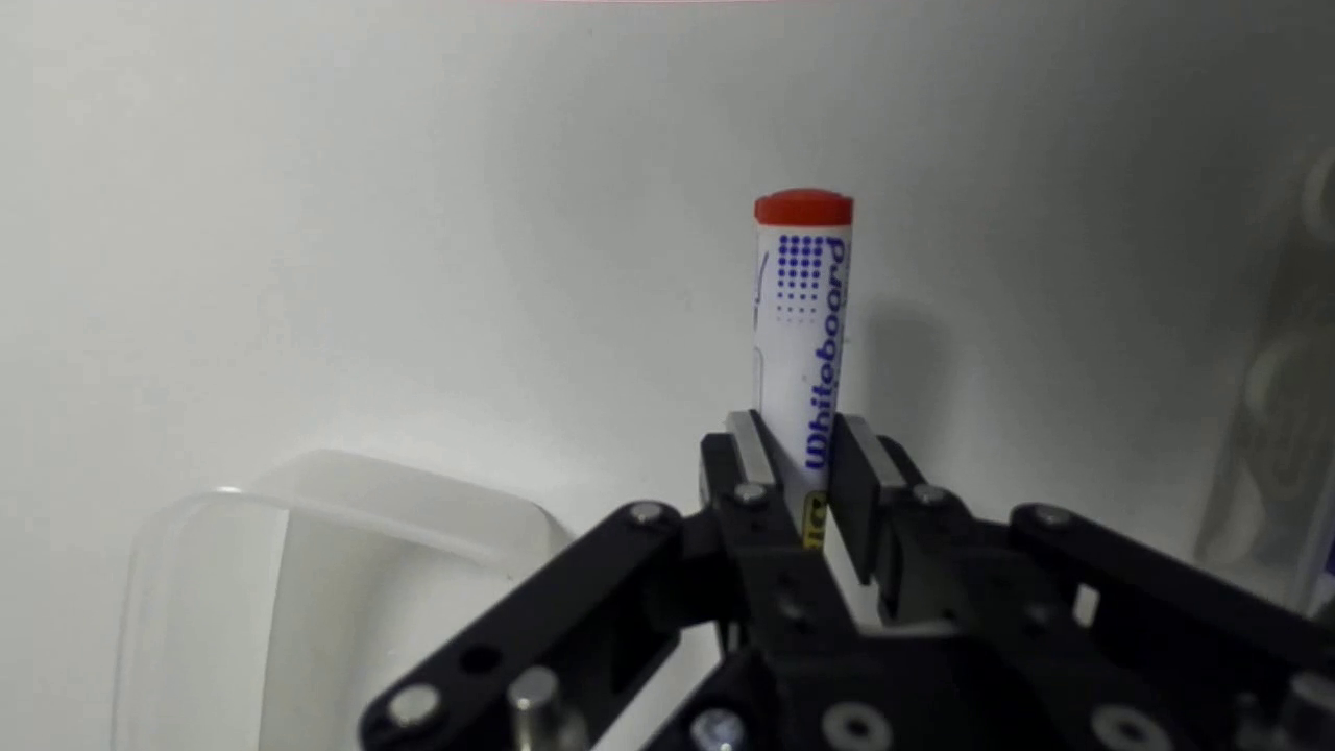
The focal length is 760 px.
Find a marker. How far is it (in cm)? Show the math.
Position in the image: (801, 344)
Opposite edges: (754, 367), (839, 369)
Apparent size = √((839 − 754)² + (369 − 367)²) = 85 px
Physical size ≈ 1.8 cm
Distance from the camera = focal length × physical size / apparent size = 760 × 1.8 / 85 = 16.1 cm
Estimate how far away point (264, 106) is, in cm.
20.2
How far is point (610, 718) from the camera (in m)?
0.111
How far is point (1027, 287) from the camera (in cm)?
22.1
